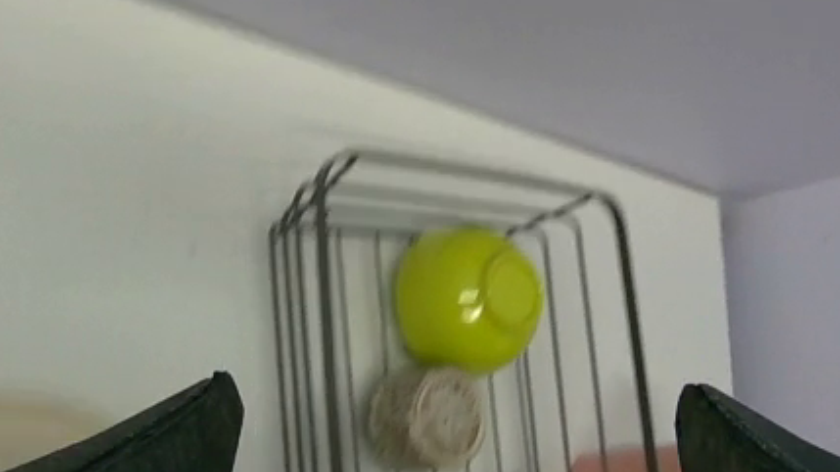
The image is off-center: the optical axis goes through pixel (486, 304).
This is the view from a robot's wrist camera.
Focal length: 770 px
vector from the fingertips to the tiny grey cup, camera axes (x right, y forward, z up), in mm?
(-32, 323, -51)

